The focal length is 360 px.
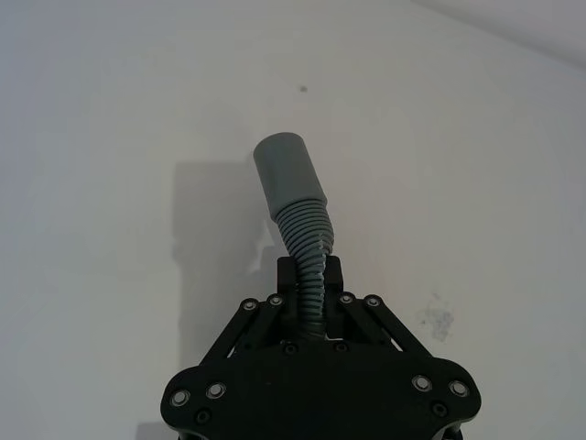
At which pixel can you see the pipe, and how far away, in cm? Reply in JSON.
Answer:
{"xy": [307, 235], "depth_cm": 17.3}

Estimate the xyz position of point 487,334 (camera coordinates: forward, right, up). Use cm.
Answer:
(20.4, 11.0, -6.6)

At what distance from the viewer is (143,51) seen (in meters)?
0.280

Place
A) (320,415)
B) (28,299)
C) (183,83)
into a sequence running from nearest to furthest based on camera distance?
(320,415) < (28,299) < (183,83)

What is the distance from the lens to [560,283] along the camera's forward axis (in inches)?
8.94

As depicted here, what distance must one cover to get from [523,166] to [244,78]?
0.221 metres

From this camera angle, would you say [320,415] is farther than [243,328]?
No

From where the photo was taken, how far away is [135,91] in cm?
26.0

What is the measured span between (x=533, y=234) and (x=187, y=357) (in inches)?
9.06

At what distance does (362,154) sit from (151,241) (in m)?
0.151

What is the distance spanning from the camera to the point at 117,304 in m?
0.185

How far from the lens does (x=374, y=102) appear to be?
0.928 feet

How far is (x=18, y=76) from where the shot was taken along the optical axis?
9.99 inches

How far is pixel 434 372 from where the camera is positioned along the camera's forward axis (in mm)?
110

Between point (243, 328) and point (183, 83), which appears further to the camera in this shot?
point (183, 83)

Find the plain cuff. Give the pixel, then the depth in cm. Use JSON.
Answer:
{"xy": [287, 170], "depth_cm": 18.4}

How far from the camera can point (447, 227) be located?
0.234 metres

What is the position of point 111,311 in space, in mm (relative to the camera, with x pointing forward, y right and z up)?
(183, -94, -47)

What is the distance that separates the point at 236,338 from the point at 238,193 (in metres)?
0.109
